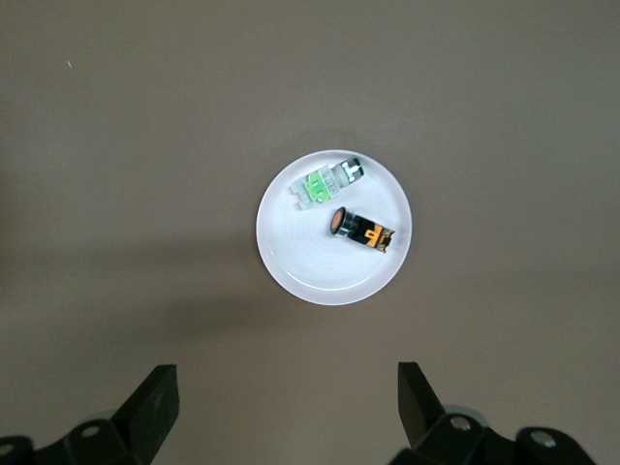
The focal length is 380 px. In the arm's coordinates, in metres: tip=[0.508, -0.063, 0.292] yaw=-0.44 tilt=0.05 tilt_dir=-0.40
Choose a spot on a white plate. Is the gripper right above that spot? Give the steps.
White plate: pixel (300, 242)
Going straight down, the gripper lands at: (288, 256)
Error right in the picture ≈ 0.015 m
Error up in the picture ≈ 0.016 m
Picture right, in the arm's axes = (cos(yaw), sin(yaw)) = (cos(-0.44), sin(-0.44)) = (0.905, -0.426)
Picture up, in the arm's axes = (-sin(yaw), cos(yaw)) = (0.426, 0.905)
Move = error right * picture right + error up * picture up = 0.015 * (0.905, -0.426) + 0.016 * (0.426, 0.905) = (0.020, 0.008) m
Target = tip + move = (0.508, -0.063) + (0.020, 0.008) = (0.528, -0.055) m
Distance to move = sqrt(0.020^2 + 0.008^2) = 0.022 m
Lined up (within 0.02 m)? 0.022 >= 0.02, so no
